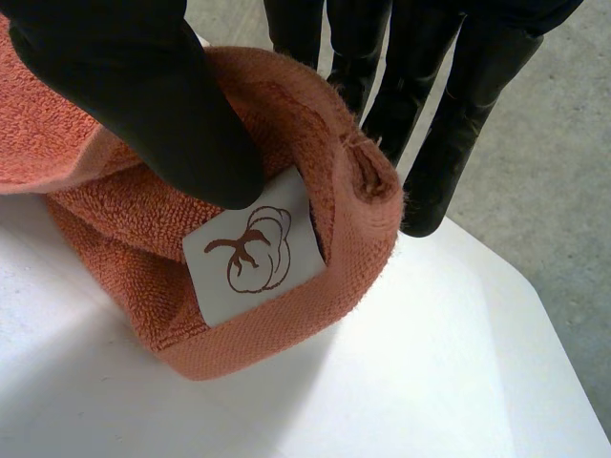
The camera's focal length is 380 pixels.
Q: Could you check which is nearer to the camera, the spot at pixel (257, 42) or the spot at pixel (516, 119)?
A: the spot at pixel (516, 119)
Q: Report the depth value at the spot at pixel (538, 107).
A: 54.3cm
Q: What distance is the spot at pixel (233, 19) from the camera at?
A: 64.6cm
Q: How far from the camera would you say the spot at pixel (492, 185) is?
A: 59.8cm
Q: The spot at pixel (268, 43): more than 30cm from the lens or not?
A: yes
